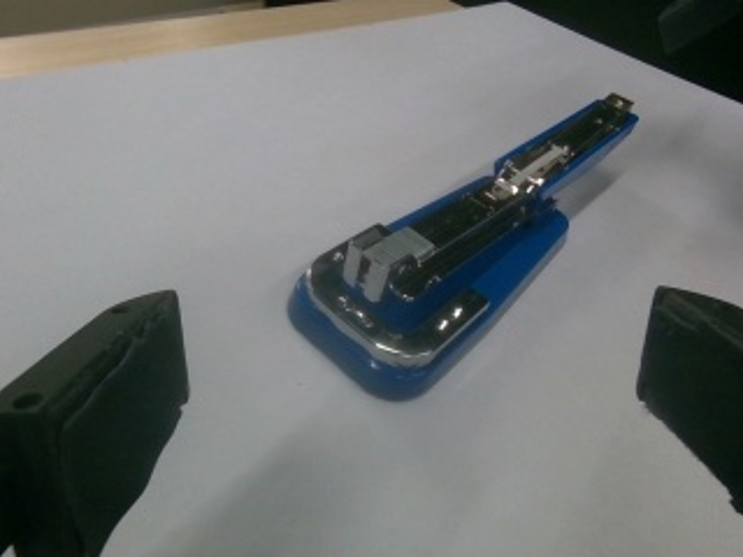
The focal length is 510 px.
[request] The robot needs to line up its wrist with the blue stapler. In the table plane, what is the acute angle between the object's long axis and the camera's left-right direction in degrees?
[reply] roughly 45 deg
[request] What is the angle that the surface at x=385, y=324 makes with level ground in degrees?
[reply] roughly 11 deg
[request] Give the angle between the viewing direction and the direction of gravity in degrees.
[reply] roughly 46 deg
